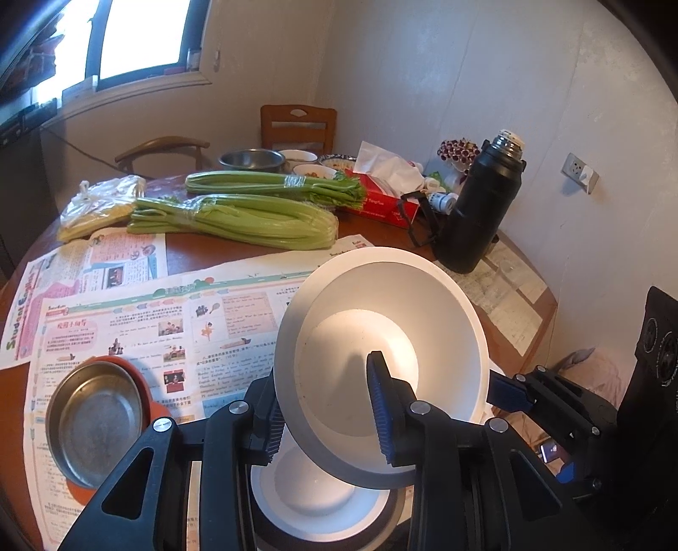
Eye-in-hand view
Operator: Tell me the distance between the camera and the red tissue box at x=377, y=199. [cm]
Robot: about 52.2 centimeters
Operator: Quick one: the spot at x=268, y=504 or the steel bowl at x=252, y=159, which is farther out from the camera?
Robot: the steel bowl at x=252, y=159
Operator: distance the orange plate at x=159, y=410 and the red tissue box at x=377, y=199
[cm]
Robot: about 51.9 centimeters
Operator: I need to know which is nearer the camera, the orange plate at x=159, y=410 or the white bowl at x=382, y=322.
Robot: the white bowl
